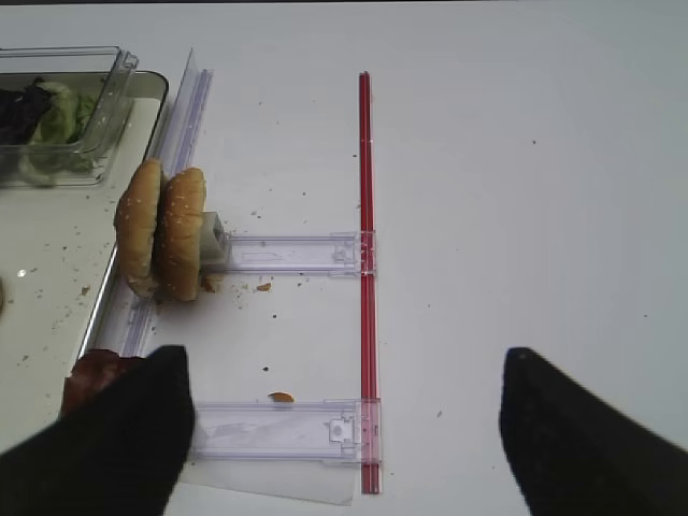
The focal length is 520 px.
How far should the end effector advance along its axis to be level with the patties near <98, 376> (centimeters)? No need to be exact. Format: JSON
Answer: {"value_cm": 14}
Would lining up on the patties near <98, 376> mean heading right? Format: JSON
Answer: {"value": false}
